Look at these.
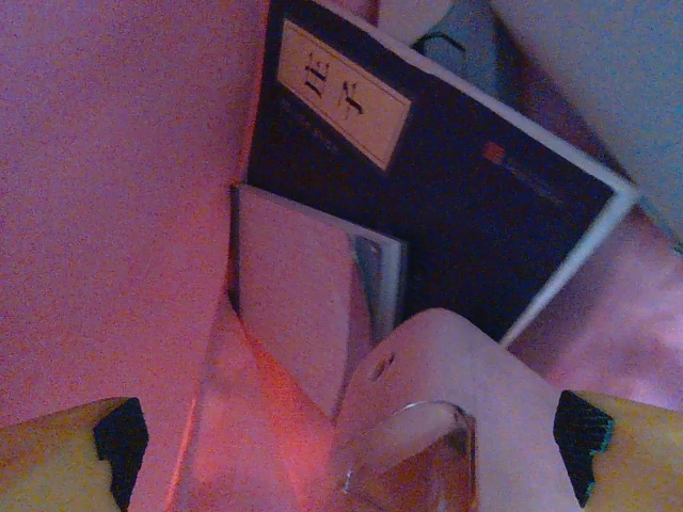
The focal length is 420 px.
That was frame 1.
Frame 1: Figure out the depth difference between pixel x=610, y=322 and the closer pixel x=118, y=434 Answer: About 0.11 m.
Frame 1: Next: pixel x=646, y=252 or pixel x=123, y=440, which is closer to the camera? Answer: Pixel x=123, y=440.
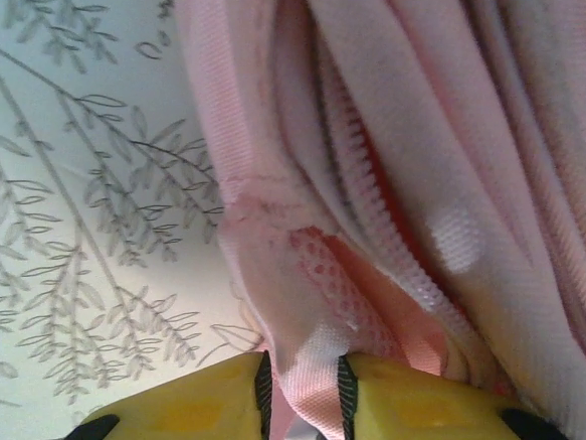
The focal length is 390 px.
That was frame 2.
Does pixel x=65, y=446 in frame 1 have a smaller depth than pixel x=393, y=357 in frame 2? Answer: Yep.
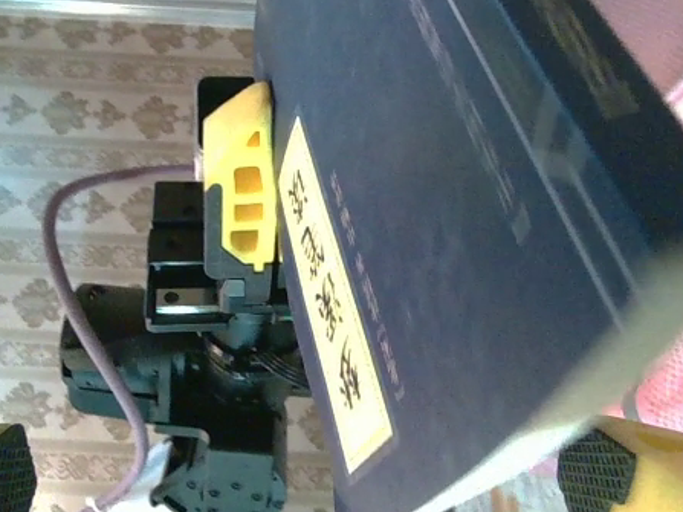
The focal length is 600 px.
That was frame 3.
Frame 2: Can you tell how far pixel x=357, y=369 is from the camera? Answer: About 0.08 m.
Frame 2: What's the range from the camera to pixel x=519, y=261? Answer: About 0.07 m.
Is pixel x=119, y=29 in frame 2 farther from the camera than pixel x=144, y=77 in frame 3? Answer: Nope.
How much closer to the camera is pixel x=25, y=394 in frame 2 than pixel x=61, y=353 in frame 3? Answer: 0.19 m.
